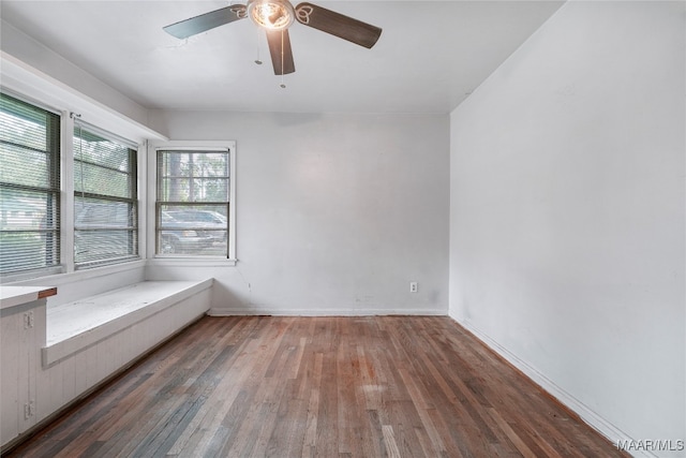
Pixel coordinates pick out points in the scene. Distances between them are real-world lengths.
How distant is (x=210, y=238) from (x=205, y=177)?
31.4 inches

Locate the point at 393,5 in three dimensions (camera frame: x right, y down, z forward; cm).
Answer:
(33, -146, 179)

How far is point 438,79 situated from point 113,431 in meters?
3.68

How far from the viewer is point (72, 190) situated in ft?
8.27

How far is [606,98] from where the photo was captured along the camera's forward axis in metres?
1.53

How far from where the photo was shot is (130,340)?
222 centimetres

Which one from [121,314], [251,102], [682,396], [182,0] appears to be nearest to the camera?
[682,396]

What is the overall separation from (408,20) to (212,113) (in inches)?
105

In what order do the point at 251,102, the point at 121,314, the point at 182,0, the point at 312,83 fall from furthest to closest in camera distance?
the point at 251,102
the point at 312,83
the point at 121,314
the point at 182,0

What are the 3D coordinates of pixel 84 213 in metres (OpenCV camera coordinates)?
(-2.58, -0.15, 2.71)

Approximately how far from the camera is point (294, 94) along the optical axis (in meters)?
3.04

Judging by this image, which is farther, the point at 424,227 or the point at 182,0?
the point at 424,227

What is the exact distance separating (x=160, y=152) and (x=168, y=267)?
1.48 m

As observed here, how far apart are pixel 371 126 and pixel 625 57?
7.96 ft

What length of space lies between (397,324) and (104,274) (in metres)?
3.24

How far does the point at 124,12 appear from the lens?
186cm

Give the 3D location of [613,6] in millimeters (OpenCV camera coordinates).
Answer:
(1487, -1219, 1496)

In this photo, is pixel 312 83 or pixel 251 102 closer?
pixel 312 83

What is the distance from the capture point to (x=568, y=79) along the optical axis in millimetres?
1775

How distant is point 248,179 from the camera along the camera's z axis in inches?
139

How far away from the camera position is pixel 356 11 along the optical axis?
1.82m

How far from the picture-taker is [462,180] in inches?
128

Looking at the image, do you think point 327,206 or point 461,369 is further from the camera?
point 327,206
